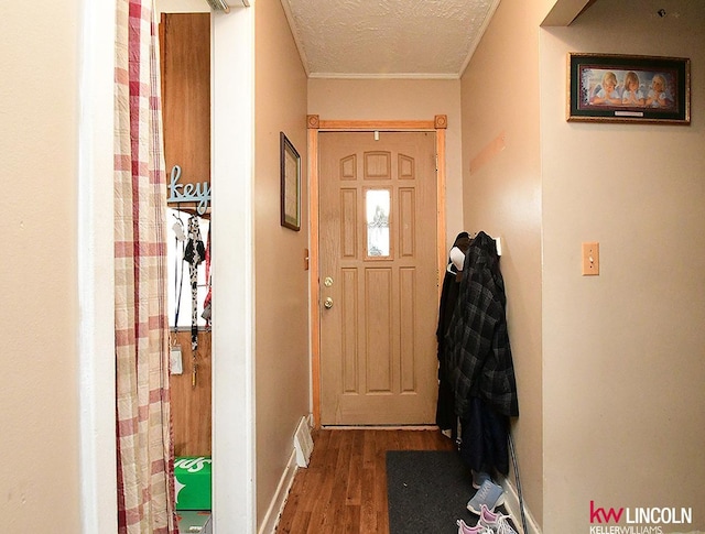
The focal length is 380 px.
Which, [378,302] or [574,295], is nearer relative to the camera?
[574,295]

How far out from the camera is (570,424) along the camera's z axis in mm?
1525

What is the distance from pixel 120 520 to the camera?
78 cm

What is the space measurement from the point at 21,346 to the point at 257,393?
1.11m

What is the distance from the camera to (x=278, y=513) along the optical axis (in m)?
1.81

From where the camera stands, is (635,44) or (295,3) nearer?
(635,44)

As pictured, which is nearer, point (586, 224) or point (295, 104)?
point (586, 224)

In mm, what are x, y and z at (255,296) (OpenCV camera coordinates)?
(-388, 118, 1514)

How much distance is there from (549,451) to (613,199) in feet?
3.43

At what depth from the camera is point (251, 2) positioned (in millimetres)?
1473

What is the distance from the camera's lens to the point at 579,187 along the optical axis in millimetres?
1525

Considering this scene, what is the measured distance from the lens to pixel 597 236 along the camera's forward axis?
1.53 m

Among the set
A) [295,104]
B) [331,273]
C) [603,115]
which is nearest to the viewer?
[603,115]

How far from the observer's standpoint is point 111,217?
65 cm

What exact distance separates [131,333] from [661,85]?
6.78 ft

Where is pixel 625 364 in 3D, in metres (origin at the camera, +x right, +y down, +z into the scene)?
(1.10, 0.39, 1.53)

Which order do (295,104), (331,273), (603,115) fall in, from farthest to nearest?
(331,273)
(295,104)
(603,115)

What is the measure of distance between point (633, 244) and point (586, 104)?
1.96ft

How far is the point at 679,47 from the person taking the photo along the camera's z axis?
1.57 metres

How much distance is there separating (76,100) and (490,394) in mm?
1838

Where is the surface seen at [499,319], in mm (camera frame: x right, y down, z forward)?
(710, 255, 1839)

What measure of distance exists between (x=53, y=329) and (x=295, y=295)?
1821 millimetres

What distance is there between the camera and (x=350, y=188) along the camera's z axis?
9.31 feet
